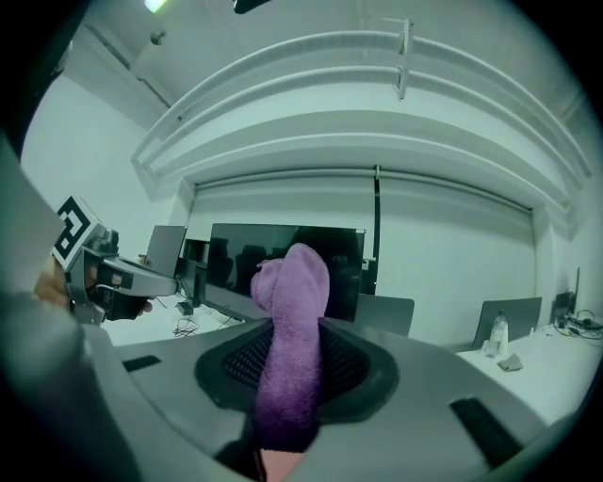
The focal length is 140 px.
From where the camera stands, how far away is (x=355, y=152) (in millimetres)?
738

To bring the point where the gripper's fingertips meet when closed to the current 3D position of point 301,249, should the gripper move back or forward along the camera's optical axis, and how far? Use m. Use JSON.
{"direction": "forward", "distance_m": 0.028}

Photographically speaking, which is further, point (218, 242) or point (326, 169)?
point (326, 169)

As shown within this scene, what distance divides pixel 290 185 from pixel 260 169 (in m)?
0.287

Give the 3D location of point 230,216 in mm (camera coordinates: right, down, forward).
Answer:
(-591, -249, 1093)

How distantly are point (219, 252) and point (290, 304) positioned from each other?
0.552 m

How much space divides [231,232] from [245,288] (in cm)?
22.8

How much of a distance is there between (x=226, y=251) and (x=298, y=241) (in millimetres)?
302

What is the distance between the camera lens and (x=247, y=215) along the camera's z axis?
1048 mm

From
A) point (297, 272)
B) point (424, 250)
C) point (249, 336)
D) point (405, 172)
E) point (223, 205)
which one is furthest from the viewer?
point (223, 205)

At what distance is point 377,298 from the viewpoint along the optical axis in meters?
0.481

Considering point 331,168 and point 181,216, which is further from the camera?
point 181,216

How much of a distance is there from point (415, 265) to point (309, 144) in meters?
0.973

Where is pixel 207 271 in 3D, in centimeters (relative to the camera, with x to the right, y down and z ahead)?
(-41.0, 11.1, 55.1)

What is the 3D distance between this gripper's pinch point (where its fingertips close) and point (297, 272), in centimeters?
3.3

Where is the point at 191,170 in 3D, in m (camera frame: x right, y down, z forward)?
(-1.050, -0.720, 1.066)

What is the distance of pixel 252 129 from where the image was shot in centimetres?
82.2

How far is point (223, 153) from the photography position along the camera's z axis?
97.6 centimetres

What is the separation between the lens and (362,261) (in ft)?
1.270

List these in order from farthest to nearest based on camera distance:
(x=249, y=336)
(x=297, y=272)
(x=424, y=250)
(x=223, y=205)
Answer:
1. (x=223, y=205)
2. (x=424, y=250)
3. (x=297, y=272)
4. (x=249, y=336)

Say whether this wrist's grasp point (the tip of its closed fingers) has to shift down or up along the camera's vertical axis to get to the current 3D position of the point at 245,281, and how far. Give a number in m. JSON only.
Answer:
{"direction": "down", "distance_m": 0.074}

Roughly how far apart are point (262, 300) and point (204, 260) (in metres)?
1.420

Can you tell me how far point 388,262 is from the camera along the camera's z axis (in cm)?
75.8

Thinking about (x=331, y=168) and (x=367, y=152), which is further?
(x=331, y=168)

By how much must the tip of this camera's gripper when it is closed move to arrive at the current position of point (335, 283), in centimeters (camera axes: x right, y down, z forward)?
(10.6, 5.7, 29.3)

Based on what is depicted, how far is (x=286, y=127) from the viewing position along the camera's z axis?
79.5 centimetres

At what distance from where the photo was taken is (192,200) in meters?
1.256
